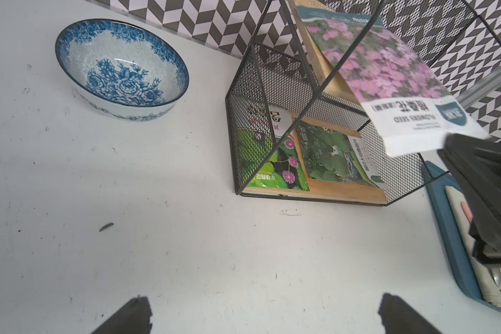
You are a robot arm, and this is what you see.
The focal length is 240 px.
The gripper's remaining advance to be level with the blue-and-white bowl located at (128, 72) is 0.240 metres.
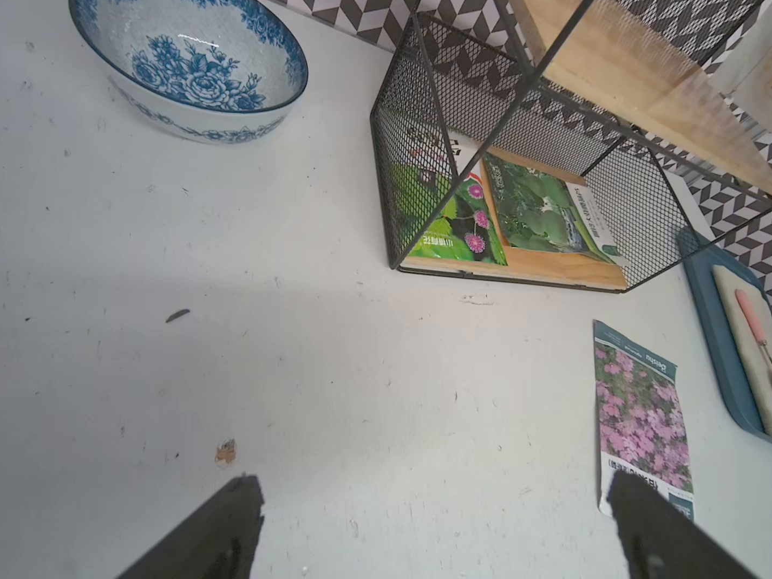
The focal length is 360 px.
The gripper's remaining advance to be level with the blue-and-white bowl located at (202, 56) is 0.229 metres.
